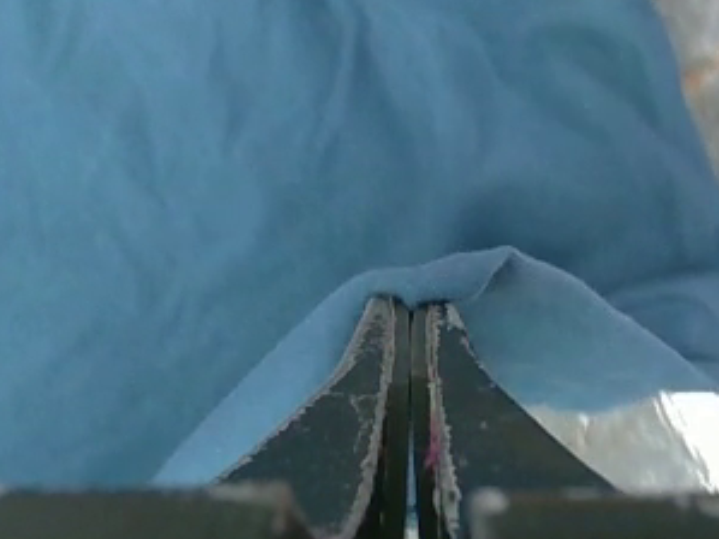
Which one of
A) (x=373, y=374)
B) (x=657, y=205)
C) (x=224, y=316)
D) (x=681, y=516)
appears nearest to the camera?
(x=681, y=516)

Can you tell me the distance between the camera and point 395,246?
0.317 m

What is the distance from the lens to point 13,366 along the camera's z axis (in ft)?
1.129

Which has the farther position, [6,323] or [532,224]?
[6,323]

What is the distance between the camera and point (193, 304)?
0.332 metres

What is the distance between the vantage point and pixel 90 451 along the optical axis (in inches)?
13.25

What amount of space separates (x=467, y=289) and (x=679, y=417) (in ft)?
0.501

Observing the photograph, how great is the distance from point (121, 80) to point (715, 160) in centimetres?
21.0

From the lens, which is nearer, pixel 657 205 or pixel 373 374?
pixel 373 374

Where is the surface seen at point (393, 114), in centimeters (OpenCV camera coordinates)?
(1.2, -5.4, 32.1)

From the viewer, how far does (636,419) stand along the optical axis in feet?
0.987

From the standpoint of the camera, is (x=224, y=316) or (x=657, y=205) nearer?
(x=657, y=205)

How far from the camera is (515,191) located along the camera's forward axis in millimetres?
311

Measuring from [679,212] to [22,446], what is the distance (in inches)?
9.40

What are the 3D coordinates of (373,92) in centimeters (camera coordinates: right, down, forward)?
(0.5, -6.1, 32.2)

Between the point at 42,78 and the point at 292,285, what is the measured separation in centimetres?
12.2

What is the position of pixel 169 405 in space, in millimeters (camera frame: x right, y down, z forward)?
(-64, 46, 331)

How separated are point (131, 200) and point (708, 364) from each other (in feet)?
0.664

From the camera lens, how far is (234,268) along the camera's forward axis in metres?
0.330

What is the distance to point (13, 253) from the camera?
1.136ft

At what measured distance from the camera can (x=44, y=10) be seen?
0.349 meters

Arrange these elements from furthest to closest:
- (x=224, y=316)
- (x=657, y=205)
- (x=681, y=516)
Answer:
(x=224, y=316) > (x=657, y=205) > (x=681, y=516)

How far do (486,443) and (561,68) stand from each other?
0.796ft
